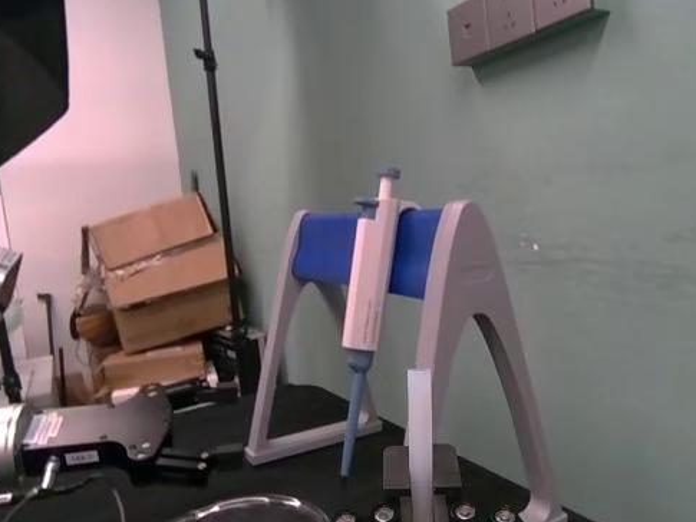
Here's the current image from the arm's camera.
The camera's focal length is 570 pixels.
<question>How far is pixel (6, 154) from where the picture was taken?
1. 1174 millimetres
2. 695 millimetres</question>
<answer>1. 1174 millimetres</answer>
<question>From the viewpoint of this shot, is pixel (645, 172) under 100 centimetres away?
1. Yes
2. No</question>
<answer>1. Yes</answer>
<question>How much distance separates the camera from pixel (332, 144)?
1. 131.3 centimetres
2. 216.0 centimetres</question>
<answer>1. 131.3 centimetres</answer>
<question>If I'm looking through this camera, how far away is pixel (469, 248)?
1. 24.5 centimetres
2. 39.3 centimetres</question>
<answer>2. 39.3 centimetres</answer>
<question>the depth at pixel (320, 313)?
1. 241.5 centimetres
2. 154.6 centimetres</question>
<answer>2. 154.6 centimetres</answer>
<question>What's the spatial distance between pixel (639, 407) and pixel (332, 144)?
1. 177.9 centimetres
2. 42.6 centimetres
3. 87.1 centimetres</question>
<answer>3. 87.1 centimetres</answer>
